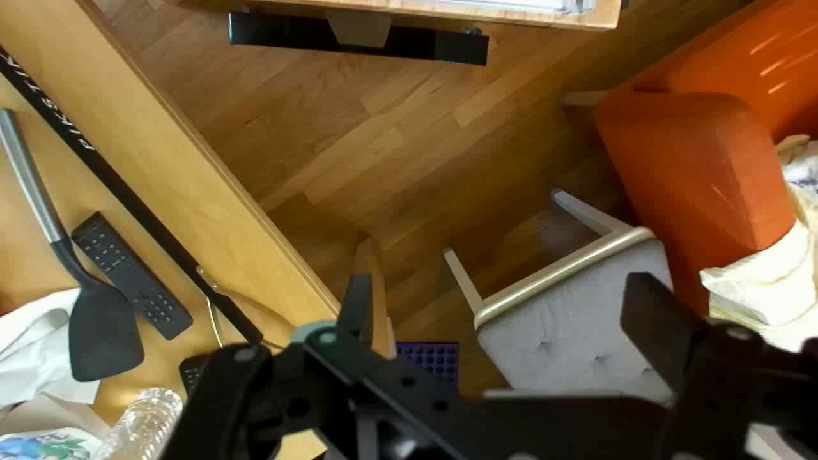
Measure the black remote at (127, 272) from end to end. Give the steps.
Actual span ≈ 17.8 cm
Opposite edges: (83, 223), (180, 332)
Span in pixels = sqrt((180 - 83)^2 + (332 - 223)^2) = 146 px
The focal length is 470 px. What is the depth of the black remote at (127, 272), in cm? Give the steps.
Depth = focal length * actual span / span in pixels = 470 * 17.8 / 146 = 57.3 cm
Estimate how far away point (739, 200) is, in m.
0.72
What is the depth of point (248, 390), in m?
0.10
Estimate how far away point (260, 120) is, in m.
1.30
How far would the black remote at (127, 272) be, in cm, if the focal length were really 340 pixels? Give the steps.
Depth = focal length * actual span / span in pixels = 340 * 17.8 / 146 = 41.5 cm
